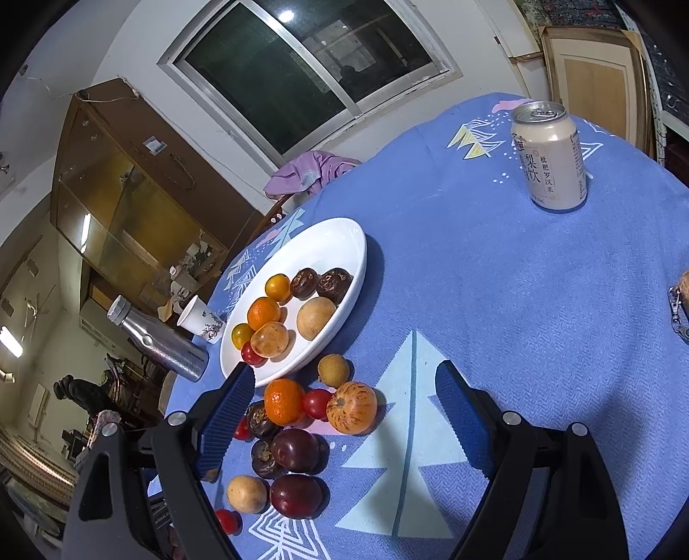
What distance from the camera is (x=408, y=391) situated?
184 mm

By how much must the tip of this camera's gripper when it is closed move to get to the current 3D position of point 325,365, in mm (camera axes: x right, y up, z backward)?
(-19, -24, -91)

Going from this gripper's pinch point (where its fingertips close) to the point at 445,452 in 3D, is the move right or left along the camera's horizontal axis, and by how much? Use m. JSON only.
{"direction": "right", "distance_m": 0.062}

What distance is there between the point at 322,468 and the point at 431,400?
0.346 ft

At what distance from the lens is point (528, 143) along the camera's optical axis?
0.483ft

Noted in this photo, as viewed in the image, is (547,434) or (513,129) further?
(513,129)

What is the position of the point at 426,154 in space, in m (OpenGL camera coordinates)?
(0.136, 0.235, -0.388)

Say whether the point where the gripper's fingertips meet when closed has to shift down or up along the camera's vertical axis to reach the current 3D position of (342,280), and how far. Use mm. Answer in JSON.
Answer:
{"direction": "up", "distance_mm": 51}

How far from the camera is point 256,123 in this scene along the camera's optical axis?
1.25 meters

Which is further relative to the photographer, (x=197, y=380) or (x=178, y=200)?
(x=178, y=200)

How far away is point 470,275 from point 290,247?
0.29m

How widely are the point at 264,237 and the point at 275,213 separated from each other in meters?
0.62

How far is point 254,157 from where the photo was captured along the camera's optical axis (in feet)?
4.21

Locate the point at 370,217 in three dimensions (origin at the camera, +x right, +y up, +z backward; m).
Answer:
(0.036, 0.110, -0.373)

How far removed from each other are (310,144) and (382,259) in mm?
1327

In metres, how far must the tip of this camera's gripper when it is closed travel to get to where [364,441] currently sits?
0.09

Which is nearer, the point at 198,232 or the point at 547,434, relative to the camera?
the point at 547,434

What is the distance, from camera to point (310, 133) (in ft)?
4.21

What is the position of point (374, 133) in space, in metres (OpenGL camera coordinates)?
(0.143, 0.798, -1.148)

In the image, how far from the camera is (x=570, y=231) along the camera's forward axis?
15.9 centimetres

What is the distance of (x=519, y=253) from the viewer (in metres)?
0.19

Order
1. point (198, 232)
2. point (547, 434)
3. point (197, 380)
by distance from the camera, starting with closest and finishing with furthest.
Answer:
point (547, 434), point (197, 380), point (198, 232)

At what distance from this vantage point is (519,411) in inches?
4.85

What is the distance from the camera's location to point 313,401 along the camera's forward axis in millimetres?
205

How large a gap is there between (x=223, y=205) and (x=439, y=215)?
1319 millimetres

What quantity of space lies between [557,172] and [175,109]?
1690 mm

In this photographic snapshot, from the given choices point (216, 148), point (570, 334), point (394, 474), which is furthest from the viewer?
point (216, 148)
